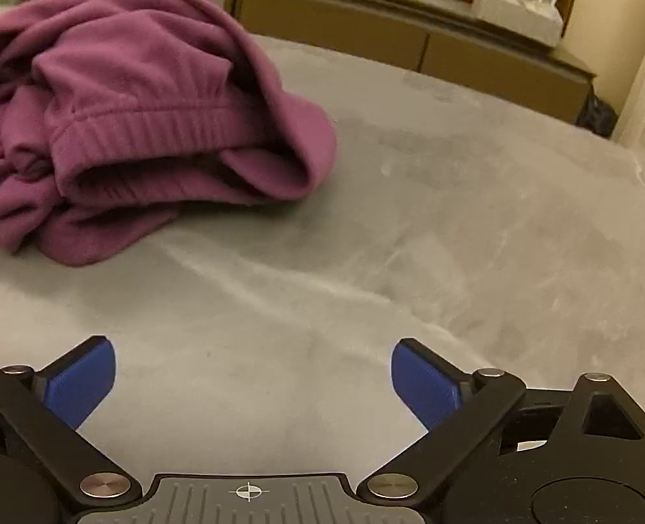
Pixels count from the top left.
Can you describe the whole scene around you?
A crumpled purple garment lies at the left of a pale grey, marbled surface. My open gripper, with its two blue-padded fingers, is at the bottom of the view. In the background there is a brown piece of furniture with a whitish object on top and something dark beside it.
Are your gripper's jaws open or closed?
Open, holding nothing
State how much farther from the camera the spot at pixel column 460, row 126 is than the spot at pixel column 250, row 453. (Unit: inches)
11 inches
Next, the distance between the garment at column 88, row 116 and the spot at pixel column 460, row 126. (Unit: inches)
14 inches
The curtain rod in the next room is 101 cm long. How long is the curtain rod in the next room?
101 cm
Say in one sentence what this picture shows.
A bunched-up purple piece of clothing rests on a grey marbled surface in front of my open black gripper with blue finger pads.
